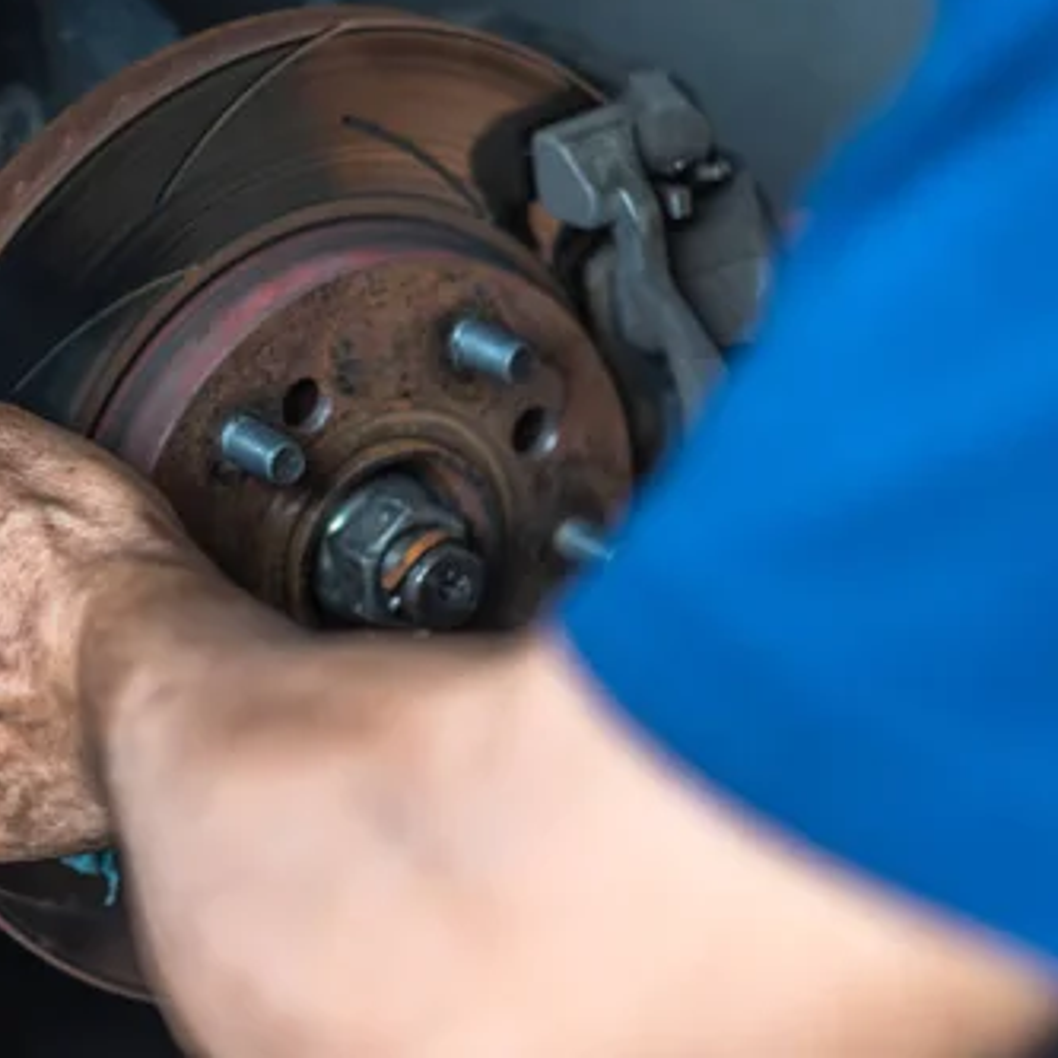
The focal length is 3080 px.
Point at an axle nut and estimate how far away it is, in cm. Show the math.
Pixel: (398, 560)
Edge pixels: (325, 532), (484, 592)
Apparent span = √((484 − 325)² + (592 − 532)²) = 170 px
Real span ≈ 4.4 cm
Distance from the camera = focal length × real span / apparent span = 3080 × 4.4 / 170 = 79.7 cm
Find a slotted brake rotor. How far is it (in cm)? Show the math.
Pixel: (284, 344)
Edge pixels: (74, 973), (398, 20)
Apparent span = √((398 − 74)² + (973 − 20)²) = 1007 px
Real span ≈ 26.1 cm
Distance from the camera = focal length × real span / apparent span = 3080 × 26.1 / 1007 = 79.8 cm
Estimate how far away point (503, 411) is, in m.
0.826
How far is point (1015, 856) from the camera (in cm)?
49.1
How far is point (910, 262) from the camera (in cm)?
49.7
